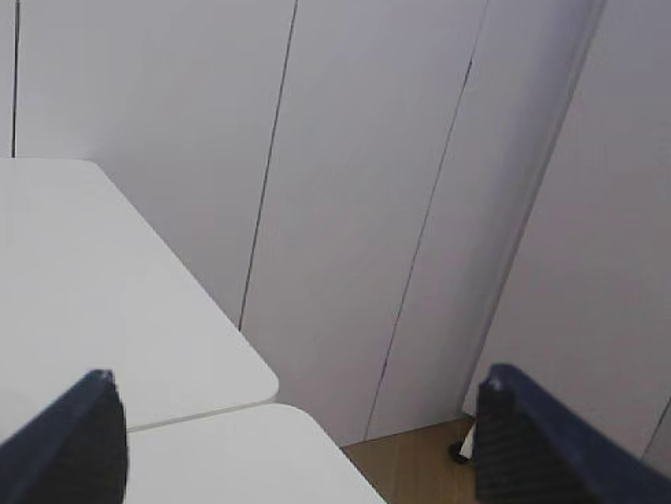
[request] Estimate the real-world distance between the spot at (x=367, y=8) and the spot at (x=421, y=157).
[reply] 12.9 inches
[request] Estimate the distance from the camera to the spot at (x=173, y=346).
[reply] 22.6 inches
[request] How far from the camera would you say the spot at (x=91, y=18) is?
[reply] 35.6 inches
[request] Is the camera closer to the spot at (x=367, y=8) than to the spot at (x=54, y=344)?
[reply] Nope
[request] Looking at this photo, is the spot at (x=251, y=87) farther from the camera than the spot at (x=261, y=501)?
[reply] Yep
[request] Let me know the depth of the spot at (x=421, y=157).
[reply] 52.8 inches
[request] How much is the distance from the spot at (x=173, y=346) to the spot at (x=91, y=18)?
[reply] 21.8 inches
